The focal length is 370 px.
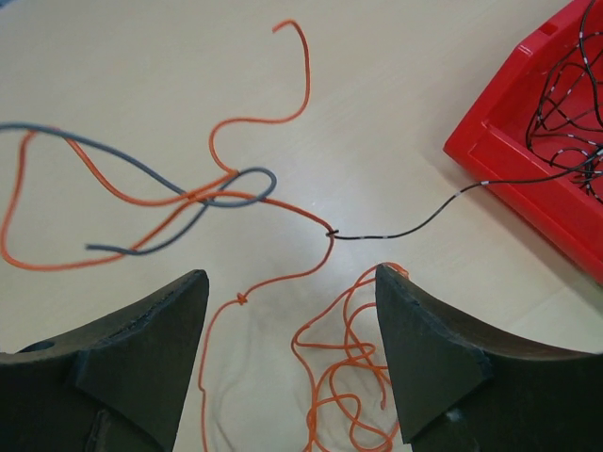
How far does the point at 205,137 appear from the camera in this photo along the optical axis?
293 millimetres

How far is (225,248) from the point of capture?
26.2cm

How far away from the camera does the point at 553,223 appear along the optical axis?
0.203 metres

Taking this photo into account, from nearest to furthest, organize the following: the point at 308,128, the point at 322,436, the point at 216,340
the point at 322,436, the point at 216,340, the point at 308,128

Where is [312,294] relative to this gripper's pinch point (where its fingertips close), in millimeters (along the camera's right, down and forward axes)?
(11, 23, 93)

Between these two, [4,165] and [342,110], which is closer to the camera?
[342,110]

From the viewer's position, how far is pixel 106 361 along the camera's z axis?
73mm

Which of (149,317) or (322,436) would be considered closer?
(149,317)

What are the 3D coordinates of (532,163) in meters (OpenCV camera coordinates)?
(0.125, -0.036, 0.201)

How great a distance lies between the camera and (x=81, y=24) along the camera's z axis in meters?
0.358

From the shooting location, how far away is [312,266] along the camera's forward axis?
24.8cm

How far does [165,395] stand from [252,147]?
0.210 metres

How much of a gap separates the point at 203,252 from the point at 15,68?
0.928 feet

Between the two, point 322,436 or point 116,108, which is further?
point 116,108

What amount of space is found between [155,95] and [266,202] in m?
0.145

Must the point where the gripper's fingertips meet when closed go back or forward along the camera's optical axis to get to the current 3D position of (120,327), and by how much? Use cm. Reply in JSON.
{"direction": "back", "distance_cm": 6.2}

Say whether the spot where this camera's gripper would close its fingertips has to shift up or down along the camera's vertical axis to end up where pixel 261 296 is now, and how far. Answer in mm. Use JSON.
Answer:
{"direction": "down", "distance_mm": 25}

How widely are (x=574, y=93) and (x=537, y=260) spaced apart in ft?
0.392

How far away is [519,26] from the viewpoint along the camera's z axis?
0.277 m

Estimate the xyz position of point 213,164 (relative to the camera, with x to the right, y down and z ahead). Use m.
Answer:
(-0.069, -0.049, 0.284)

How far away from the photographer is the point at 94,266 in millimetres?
274

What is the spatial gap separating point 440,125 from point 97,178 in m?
0.265

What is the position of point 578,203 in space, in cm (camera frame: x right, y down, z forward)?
(14.4, -1.3, 19.2)

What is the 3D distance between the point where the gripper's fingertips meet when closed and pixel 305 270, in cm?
9.9

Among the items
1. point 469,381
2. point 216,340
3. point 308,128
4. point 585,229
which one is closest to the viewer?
point 469,381

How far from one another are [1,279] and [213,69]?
0.236 meters

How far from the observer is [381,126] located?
0.889 feet
